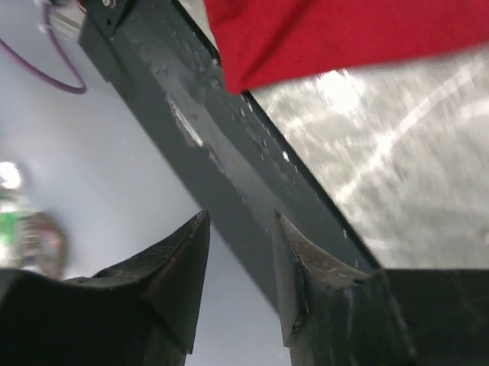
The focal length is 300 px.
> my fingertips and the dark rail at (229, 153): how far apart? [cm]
13.5 centimetres
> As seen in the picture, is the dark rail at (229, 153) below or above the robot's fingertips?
above
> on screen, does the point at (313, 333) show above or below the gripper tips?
below
